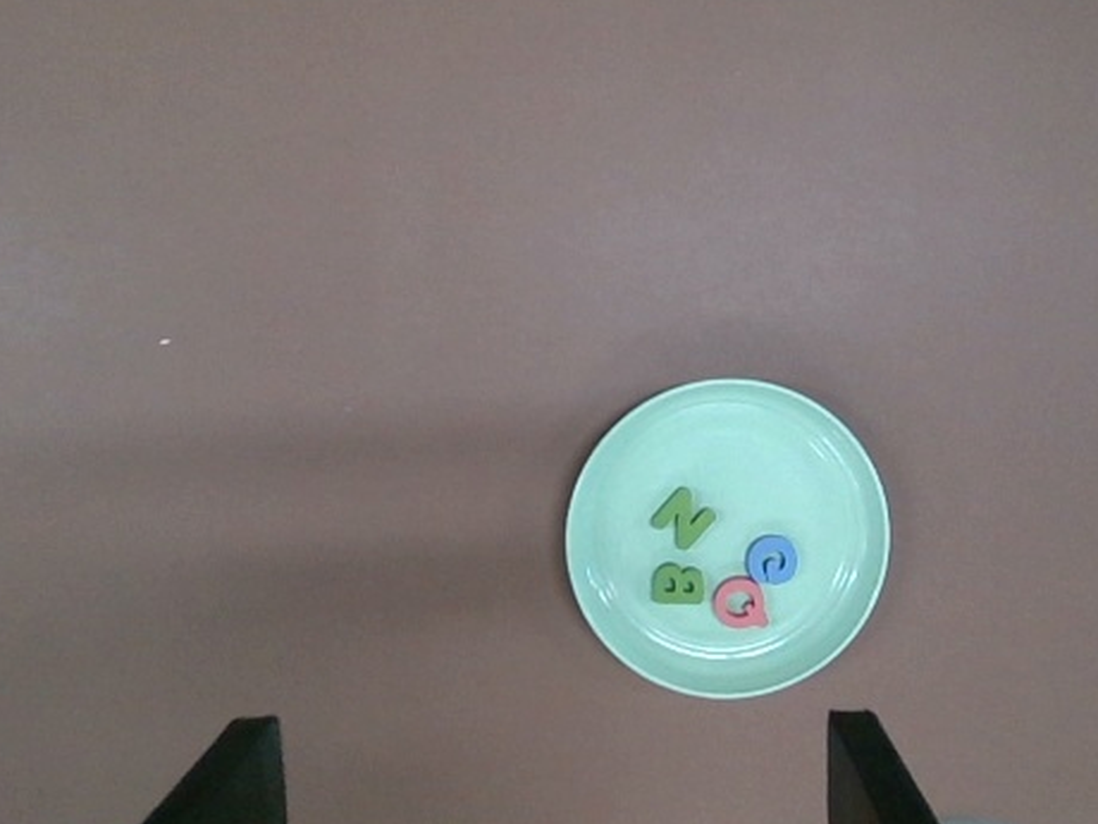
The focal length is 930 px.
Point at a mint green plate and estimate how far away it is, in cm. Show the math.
Location: (757, 454)
Edge pixels: (566, 538), (889, 538)
Size in pixels = 889 - 566 = 323 px
Physical size ≈ 19.6 cm
Depth = focal length · physical size / size in pixels = 930 · 19.6 / 323 = 56.4 cm
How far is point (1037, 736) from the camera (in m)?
0.595
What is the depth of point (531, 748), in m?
0.592
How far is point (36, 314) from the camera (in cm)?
56.7
